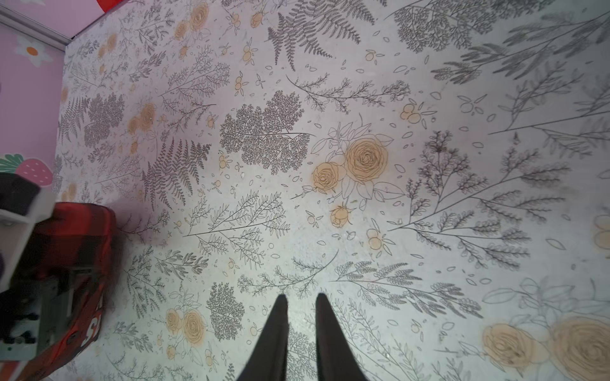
Comparing the shirt at pixel [78, 237] with the spot at [409, 36], the object at greater depth is the shirt at pixel [78, 237].
The spot at [196, 114] has a depth from the camera of 30.8 centimeters.
The Euclidean distance from the shirt at pixel [78, 237] to the spot at [355, 111] measures 36.8 centimeters.
Along the camera's viewing axis, the spot at [378, 90] is 20.0 centimeters out.
Depth comparison of the spot at [488, 264] and the spot at [131, 316]: the farther is the spot at [131, 316].
